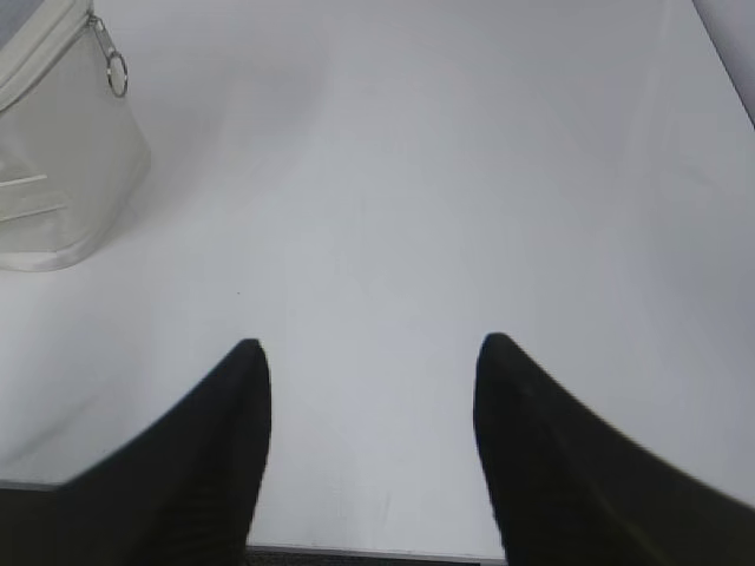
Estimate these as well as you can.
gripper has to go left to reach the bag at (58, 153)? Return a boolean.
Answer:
true
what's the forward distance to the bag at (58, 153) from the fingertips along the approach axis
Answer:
In the gripper's forward direction, the gap from the tips to the bag at (58, 153) measures 10 in.
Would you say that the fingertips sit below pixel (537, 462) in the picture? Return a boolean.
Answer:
False.
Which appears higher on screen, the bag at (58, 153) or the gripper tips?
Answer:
The bag at (58, 153) is higher in the image.
